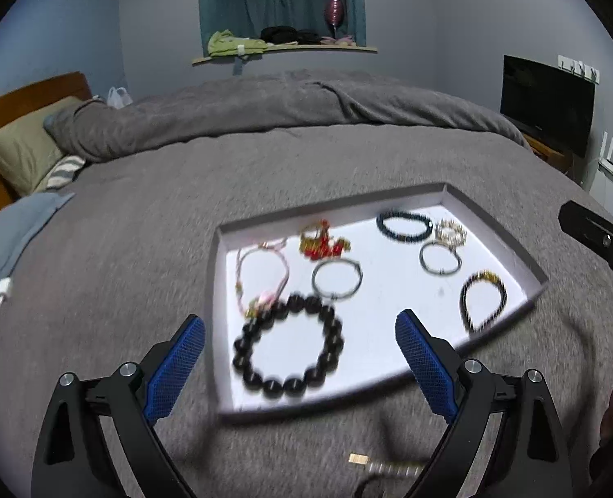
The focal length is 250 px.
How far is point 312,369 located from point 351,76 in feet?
4.249

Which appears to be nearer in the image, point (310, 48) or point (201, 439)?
point (201, 439)

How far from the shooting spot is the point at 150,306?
0.691 ft

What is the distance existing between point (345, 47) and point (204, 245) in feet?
7.638

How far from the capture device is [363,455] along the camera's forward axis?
0.364 ft

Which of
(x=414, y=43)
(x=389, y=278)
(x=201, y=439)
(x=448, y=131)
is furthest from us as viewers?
(x=414, y=43)

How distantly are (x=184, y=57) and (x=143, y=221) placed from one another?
211.5 centimetres

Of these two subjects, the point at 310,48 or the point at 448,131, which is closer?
the point at 448,131

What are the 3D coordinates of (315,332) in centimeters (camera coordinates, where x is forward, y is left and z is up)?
(18.9, -0.7, -6.5)

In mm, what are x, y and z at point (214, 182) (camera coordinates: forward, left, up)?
(411, 161, 117)

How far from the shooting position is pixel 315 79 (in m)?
0.937

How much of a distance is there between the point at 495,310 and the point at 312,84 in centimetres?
80.3

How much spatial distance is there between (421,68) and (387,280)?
2.612 m

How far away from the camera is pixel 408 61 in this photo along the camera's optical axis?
1.768 metres

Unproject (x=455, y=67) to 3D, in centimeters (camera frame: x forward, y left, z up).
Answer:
(153.7, -136.9, 164.5)

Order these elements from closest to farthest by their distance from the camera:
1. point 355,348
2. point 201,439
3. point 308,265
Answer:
point 201,439, point 355,348, point 308,265

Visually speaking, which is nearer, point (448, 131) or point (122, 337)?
point (122, 337)

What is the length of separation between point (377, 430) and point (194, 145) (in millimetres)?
700

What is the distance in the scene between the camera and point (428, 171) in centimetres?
39.7

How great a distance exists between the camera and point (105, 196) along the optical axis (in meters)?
0.427

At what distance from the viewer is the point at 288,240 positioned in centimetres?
27.7

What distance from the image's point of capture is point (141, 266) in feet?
0.836

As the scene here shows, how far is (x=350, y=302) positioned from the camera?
0.208m
